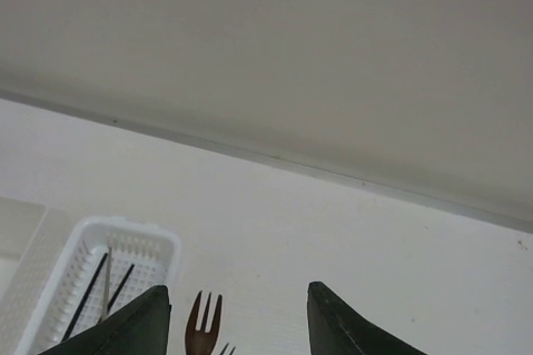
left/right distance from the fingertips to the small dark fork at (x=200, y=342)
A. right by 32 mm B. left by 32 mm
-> B
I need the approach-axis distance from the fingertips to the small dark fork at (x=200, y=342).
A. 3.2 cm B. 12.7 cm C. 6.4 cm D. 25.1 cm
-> C
